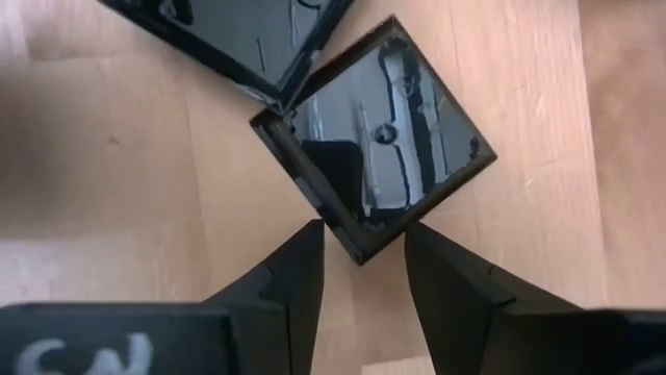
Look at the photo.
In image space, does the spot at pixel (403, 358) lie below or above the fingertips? below
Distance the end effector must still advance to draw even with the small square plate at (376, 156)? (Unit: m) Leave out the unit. 0.018
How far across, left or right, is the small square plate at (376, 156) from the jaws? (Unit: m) right: 0.005
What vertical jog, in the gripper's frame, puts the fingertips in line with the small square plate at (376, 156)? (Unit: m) up: 0.024
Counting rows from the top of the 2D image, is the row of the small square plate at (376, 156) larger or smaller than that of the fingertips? smaller
